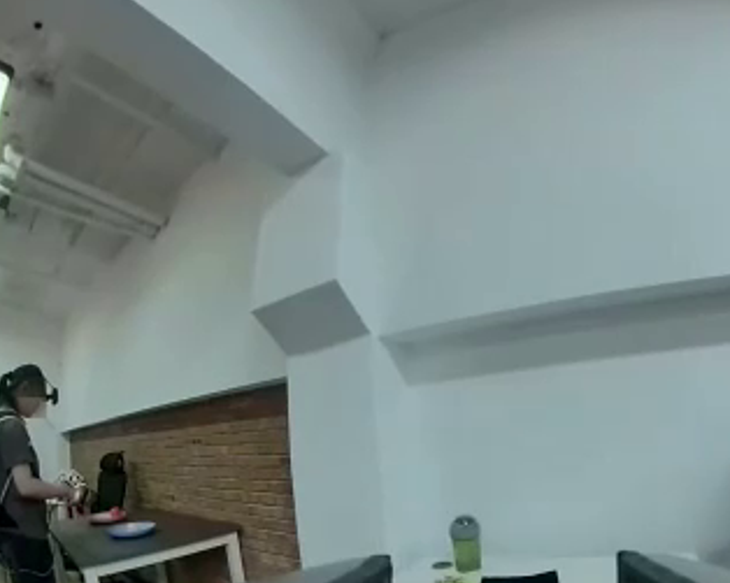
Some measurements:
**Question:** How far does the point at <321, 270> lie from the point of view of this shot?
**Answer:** The point at <321, 270> sits about 112.9 cm away.

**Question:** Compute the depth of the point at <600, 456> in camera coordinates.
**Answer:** Around 73.0 cm.

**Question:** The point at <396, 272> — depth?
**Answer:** 117.1 cm or so.

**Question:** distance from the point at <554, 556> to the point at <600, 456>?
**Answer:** 33.9 cm

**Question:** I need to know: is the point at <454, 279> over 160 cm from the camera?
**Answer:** No

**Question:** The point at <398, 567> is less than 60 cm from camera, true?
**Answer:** No

